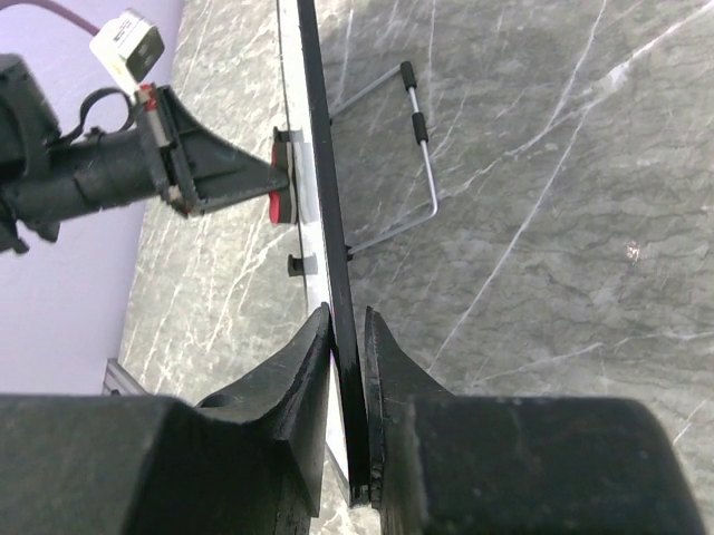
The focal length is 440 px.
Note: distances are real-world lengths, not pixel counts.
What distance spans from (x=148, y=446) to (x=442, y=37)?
409mm

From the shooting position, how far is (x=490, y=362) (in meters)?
0.312

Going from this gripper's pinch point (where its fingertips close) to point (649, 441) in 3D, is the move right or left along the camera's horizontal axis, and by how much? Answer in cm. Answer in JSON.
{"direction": "right", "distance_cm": 2.6}

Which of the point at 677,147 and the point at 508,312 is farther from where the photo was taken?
the point at 508,312

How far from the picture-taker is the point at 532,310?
0.296 metres

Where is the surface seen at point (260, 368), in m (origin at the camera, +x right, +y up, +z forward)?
(-0.023, -0.022, 0.094)

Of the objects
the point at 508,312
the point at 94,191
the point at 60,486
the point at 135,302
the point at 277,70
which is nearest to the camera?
the point at 60,486

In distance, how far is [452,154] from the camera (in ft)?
1.161

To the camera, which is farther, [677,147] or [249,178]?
[249,178]

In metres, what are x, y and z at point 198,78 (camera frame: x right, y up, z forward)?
(-0.268, 0.298, 0.693)

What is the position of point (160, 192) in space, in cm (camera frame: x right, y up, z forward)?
(-15.8, 5.6, 33.5)

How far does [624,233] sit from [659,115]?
73mm

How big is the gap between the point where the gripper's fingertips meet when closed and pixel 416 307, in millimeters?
217

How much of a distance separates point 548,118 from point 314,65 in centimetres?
22.2

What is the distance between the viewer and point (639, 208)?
10.23 inches

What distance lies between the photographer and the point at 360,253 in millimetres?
408

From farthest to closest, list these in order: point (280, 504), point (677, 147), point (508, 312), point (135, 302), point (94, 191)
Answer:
point (135, 302), point (94, 191), point (508, 312), point (677, 147), point (280, 504)

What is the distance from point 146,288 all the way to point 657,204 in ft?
2.402

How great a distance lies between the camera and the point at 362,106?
1.414 feet

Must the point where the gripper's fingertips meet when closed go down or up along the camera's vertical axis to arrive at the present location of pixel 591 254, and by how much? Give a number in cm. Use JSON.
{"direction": "up", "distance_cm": 2.5}

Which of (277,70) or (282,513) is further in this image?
(277,70)

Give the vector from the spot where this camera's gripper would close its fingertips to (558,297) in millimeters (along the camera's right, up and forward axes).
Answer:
(131, -2, 136)

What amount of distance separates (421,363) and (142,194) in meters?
0.267

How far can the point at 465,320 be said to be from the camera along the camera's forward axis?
1.080 ft

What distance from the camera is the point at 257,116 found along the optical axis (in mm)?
559

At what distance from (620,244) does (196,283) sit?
20.88 inches

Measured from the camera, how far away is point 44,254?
2.311ft
